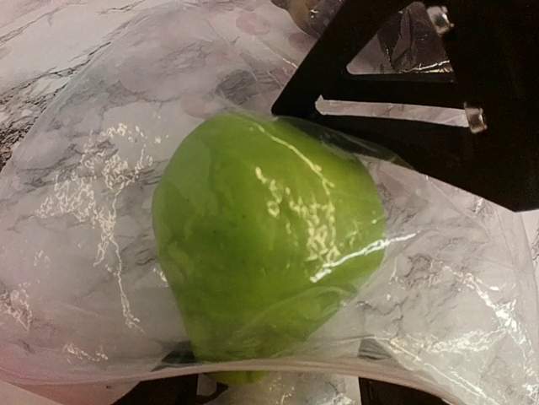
how far r the fingers from the green fruit at pixel [268, 215]
In mm, please.
54 millimeters

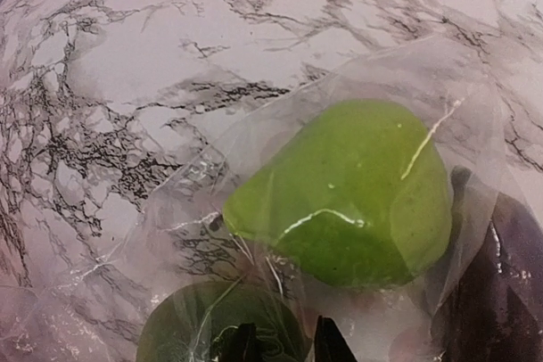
how far r the fingers from the green fruit at pixel [337, 201]
In mm, please.
47 millimeters

